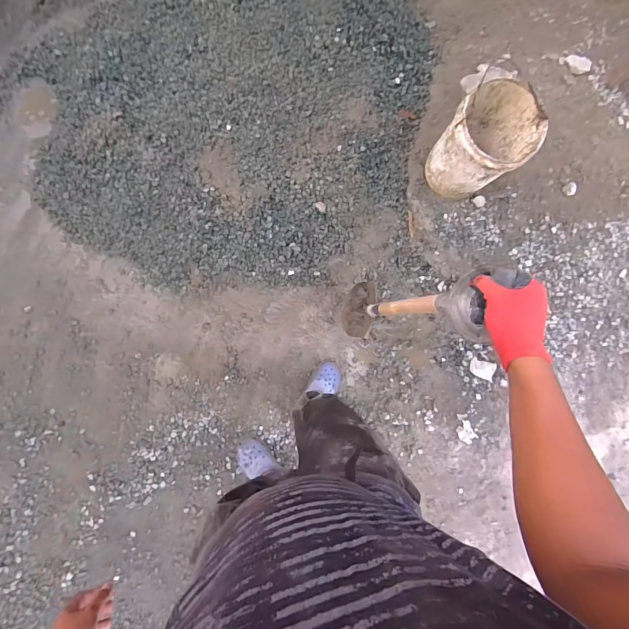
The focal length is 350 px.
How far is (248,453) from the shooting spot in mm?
1284

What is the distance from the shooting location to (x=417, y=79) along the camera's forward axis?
160.3 cm

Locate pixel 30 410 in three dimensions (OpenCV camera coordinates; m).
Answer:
(-1.064, 0.360, 1.268)

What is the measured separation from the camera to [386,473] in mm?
616

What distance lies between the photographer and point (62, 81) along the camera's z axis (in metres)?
1.443

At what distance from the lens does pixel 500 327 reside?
459 mm

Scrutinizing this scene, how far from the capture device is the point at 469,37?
1661 millimetres

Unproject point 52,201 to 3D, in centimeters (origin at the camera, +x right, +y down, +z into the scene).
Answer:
(-107.2, -46.2, 140.8)

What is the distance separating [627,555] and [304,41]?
74.12 inches

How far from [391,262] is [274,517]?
1.369 meters

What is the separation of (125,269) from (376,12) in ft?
5.089

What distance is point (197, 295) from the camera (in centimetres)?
144.8

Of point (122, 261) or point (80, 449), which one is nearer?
point (80, 449)

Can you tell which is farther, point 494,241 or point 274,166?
point 494,241

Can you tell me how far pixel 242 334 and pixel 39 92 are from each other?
135.6cm

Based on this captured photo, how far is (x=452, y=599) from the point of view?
217 mm

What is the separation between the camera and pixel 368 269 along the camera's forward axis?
1558 millimetres

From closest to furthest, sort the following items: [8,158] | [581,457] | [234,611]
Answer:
[234,611] < [581,457] < [8,158]

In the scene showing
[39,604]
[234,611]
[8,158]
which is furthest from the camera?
[8,158]

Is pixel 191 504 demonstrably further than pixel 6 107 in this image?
No

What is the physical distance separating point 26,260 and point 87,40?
3.139 feet

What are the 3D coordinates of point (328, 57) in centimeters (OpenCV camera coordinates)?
(6.0, -111.3, 153.0)

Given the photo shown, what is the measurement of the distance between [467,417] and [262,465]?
88.0cm
